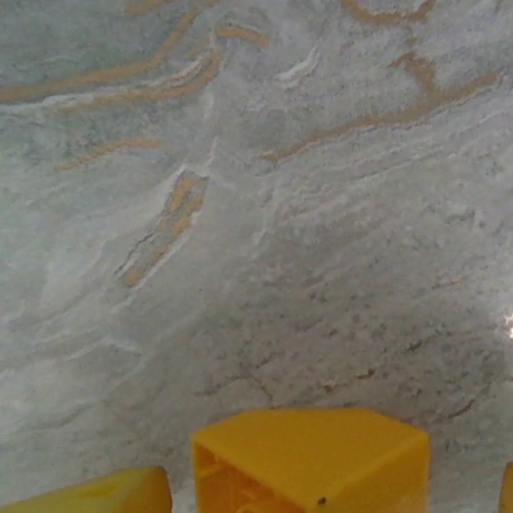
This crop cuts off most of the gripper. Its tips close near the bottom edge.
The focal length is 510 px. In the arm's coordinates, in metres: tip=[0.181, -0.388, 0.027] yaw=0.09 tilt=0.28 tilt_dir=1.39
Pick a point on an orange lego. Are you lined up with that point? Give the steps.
Orange lego: at (311, 508)
Spot straight below the gripper: (332, 493)
Error right in the image ≈ -0.005 m
Error up in the image ≈ 0.010 m (as if seen from straight overhead; perspective puts the point's pixel below the landing spot)
Image right, in the arm's axes = (cos(yaw), sin(yaw)) = (cos(0.09), sin(0.09)) = (0.996, 0.090)
Image up, in the arm's axes = (-sin(yaw), cos(yaw)) = (-0.090, 0.996)
Move = error right × image right + error up × image up = -0.005 × (0.996, 0.090) + 0.010 × (-0.090, 0.996) = (-0.006, 0.010) m
New position = tip + move = (0.181, -0.388) + (-0.006, 0.010) = (0.175, -0.378) m
Distance to move = √((-0.006)² + 0.010²) = 0.012 m
Lined up (within 0.02 m)? 0.012 < 0.02, so yes
